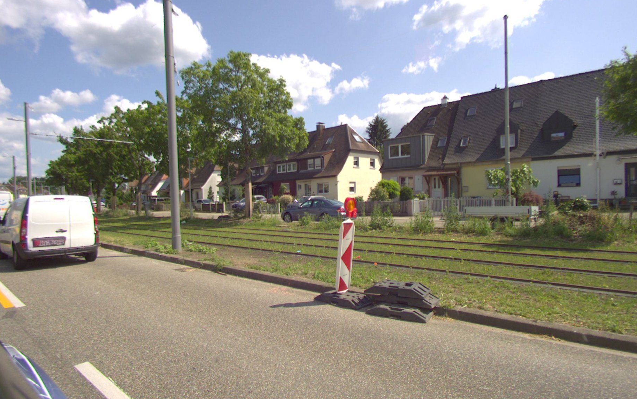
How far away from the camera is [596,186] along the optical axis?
22096 mm

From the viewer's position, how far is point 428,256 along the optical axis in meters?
9.77

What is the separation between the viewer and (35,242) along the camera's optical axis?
294 inches

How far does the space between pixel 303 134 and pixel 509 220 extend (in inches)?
607

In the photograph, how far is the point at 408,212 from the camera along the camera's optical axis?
77.9ft

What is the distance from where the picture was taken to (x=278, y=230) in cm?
1843

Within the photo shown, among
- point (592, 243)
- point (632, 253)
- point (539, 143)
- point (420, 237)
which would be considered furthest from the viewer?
point (539, 143)

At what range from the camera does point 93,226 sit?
8.33 m

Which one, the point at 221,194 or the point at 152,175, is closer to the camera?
the point at 152,175

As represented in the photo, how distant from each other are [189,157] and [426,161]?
20227 millimetres

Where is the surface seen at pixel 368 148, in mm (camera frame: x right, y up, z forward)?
(5710, 5753, 40256)

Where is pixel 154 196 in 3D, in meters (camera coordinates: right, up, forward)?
(-36.91, 0.71, 77.47)

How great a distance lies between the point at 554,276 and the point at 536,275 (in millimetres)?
350

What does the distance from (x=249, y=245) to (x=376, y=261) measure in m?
5.91

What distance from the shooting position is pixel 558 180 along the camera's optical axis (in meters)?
23.6

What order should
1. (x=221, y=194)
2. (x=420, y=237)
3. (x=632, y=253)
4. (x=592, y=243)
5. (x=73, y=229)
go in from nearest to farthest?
(x=73, y=229), (x=632, y=253), (x=592, y=243), (x=420, y=237), (x=221, y=194)

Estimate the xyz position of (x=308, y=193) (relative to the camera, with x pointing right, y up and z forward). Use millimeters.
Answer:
(-1170, 596, 38795)

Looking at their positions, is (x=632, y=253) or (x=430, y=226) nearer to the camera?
(x=632, y=253)

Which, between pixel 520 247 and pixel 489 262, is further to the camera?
pixel 520 247

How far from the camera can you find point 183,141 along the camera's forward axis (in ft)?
110

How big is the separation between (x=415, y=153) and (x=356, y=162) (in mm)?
9066

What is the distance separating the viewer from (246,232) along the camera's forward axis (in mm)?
18736

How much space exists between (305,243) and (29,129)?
29.6 meters
